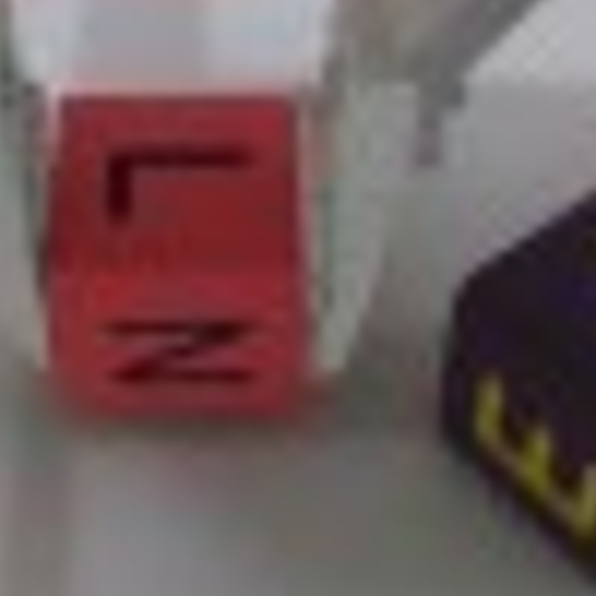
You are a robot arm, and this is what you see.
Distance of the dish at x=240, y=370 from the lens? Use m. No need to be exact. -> Not visible.
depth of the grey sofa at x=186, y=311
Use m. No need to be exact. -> Can't see any grey sofa.
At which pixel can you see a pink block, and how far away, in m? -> x=196, y=280, 0.16m
